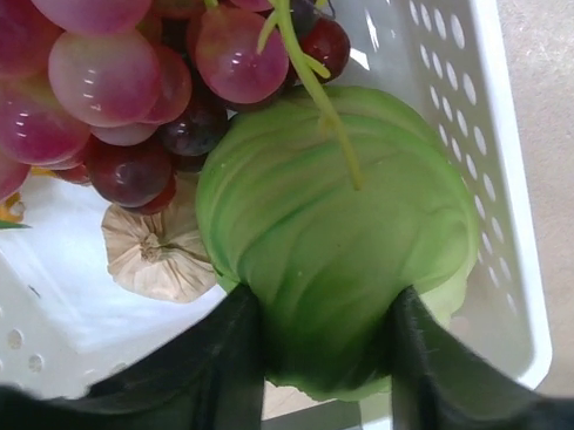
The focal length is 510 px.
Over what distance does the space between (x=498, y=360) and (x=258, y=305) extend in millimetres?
91

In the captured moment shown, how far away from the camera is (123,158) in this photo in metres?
0.134

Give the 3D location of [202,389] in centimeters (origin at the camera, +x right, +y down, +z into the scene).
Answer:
(-1.2, 2.6, 7.7)

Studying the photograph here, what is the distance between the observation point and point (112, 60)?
0.088m

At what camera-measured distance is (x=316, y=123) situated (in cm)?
13.5

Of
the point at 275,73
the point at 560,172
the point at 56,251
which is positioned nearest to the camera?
the point at 275,73

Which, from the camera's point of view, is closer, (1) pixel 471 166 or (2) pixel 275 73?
(2) pixel 275 73

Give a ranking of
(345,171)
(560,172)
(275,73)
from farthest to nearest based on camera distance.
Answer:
(560,172)
(345,171)
(275,73)

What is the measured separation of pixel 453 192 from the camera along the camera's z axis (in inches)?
5.28

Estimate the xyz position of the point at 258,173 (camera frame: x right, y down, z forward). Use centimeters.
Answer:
(-0.7, -1.0, 13.0)

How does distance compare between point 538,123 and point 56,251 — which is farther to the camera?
point 56,251

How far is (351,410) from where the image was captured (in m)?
0.168

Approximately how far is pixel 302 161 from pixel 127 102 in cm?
4.9

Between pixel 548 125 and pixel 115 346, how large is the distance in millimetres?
223

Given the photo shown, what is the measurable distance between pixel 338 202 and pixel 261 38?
0.042 meters

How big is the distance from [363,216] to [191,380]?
59 millimetres

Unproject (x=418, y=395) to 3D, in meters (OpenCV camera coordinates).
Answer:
(0.021, 0.028, 0.078)

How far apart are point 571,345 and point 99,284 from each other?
0.781ft

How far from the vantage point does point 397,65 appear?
0.610 feet

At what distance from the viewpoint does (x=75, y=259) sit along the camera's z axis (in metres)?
0.231

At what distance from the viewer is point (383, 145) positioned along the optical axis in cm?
13.2

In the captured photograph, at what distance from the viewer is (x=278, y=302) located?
122 mm

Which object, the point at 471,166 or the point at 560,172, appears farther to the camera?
the point at 560,172
